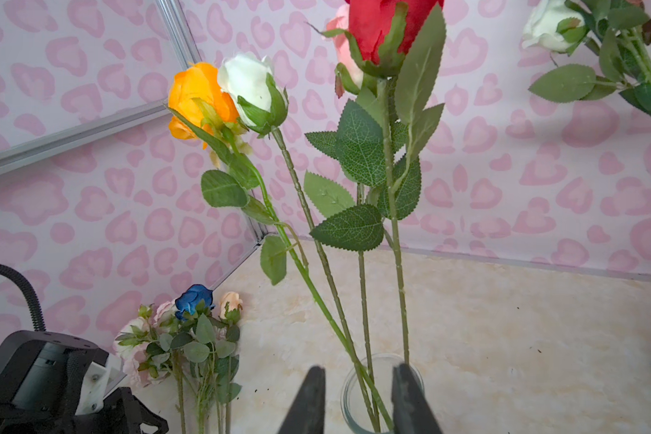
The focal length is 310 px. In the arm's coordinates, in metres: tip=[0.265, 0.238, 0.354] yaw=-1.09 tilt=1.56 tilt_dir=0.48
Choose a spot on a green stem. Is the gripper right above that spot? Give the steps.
Green stem: at (381, 84)
Spot straight below the gripper: below the picture
Gap right in the picture ≈ 0.032 m
Gap up in the picture ≈ 0.144 m
Picture right, in the arm's axes = (cos(yaw), sin(yaw)) = (cos(-1.09), sin(-1.09)) = (0.462, -0.887)
Picture up, in the arm's axes = (-sin(yaw), cos(yaw)) = (0.887, 0.462)
Move = gap right × picture right + gap up × picture up = 0.032 × (0.462, -0.887) + 0.144 × (0.887, 0.462) = (0.143, 0.038) m
New position = tip + move = (0.265, 0.238) + (0.143, 0.038) = (0.408, 0.276) m
Length of the move = √(0.143² + 0.038²) = 0.148 m
Lined up (within 0.02 m)? 0.148 ≥ 0.02, so no
